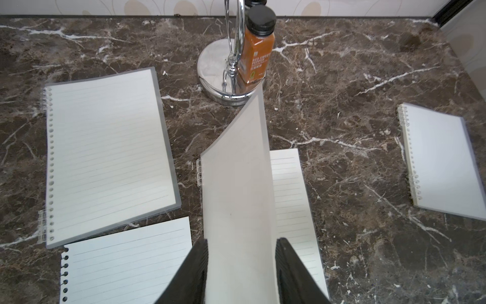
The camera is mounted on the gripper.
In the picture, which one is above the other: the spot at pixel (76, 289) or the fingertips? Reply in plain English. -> The fingertips appear above the spot at pixel (76, 289) in the picture.
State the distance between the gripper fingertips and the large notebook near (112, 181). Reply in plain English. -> That's about 27.2 cm.
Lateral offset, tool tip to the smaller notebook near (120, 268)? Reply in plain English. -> 17.2 cm to the left, roughly.
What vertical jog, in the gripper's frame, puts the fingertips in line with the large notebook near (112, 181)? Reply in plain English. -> It's 7.4 cm down in the gripper's frame.
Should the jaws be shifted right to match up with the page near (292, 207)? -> yes
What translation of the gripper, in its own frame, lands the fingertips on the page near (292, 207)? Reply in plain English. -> Go 8.9 cm to the right, 12.3 cm down and 15.8 cm forward.
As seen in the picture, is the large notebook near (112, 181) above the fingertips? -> Yes.
